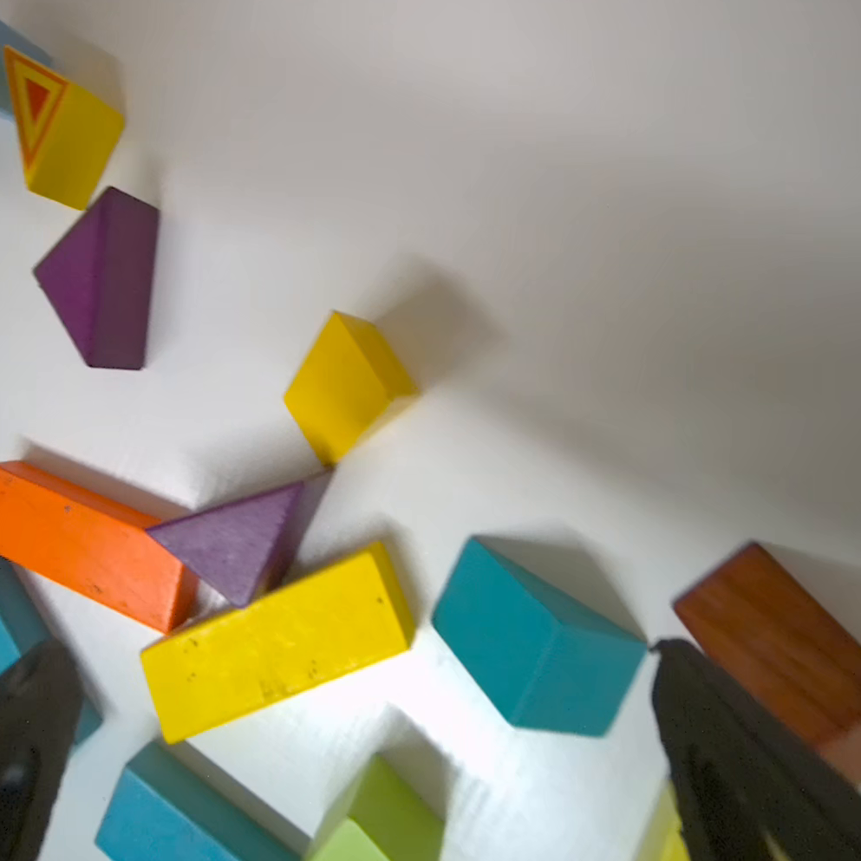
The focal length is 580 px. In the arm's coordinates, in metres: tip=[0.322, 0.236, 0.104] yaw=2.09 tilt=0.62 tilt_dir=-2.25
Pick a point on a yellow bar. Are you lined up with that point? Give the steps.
Yellow bar: pixel (276, 647)
Where the gripper would land if lowered vertically: (431, 550)
Offset right in the image ≈ -0.047 m
Offset up in the image ≈ -0.028 m
Image right, in the arm's axes = (cos(yaw), sin(yaw)) = (cos(2.09), sin(2.09)) = (-0.496, 0.868)
Image up, in the arm's axes = (-sin(yaw), cos(yaw)) = (-0.868, -0.496)
Move = offset right × image right + offset up × image up = -0.047 × (-0.496, 0.868) + (-0.028) × (-0.868, -0.496) = (0.048, -0.027) m
New position = tip + move = (0.322, 0.236) + (0.048, -0.027) = (0.370, 0.209) m
Length of the move = √(0.048² + (-0.027)²) = 0.055 m
Lined up (within 0.02 m)? 0.055 ≥ 0.02, so no
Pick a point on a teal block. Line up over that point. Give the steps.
Teal block: pixel (537, 637)
Where the gripper would land if lowered vertically: (431, 550)
Offset right in the image ≈ 0.031 m
Offset up in the image ≈ -0.014 m
Image right, in the arm's axes = (cos(yaw), sin(yaw)) = (cos(2.09), sin(2.09)) = (-0.496, 0.868)
Image up, in the arm's axes = (-sin(yaw), cos(yaw)) = (-0.868, -0.496)
Move = offset right × image right + offset up × image up = 0.031 × (-0.496, 0.868) + (-0.014) × (-0.868, -0.496) = (-0.003, 0.034) m
New position = tip + move = (0.322, 0.236) + (-0.003, 0.034) = (0.319, 0.270) m
Length of the move = √((-0.003)² + 0.034²) = 0.034 m
Already lined up (within 0.02 m)? 0.034 ≥ 0.02, so no
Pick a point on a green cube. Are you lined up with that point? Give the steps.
Green cube: pixel (380, 821)
Where the gripper would land if lowered vertically: (431, 550)
Offset right in the image ≈ -0.012 m
Offset up in the image ≈ -0.066 m
Image right, in the arm's axes = (cos(yaw), sin(yaw)) = (cos(2.09), sin(2.09)) = (-0.496, 0.868)
Image up, in the arm's axes = (-sin(yaw), cos(yaw)) = (-0.868, -0.496)
Move = offset right × image right + offset up × image up = -0.012 × (-0.496, 0.868) + (-0.066) × (-0.868, -0.496) = (0.063, 0.022) m
New position = tip + move = (0.322, 0.236) + (0.063, 0.022) = (0.385, 0.258) m
Length of the move = √(0.063² + 0.022²) = 0.067 m
Lined up (within 0.02 m)? 0.067 ≥ 0.02, so no
